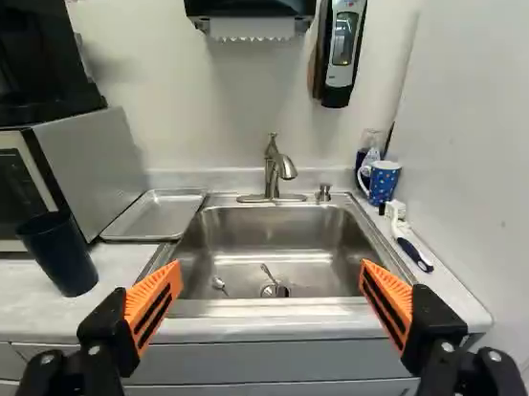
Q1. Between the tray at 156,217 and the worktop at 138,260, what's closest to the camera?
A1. The worktop

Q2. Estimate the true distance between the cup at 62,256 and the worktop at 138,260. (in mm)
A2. 163 mm

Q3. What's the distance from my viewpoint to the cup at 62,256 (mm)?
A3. 437 mm

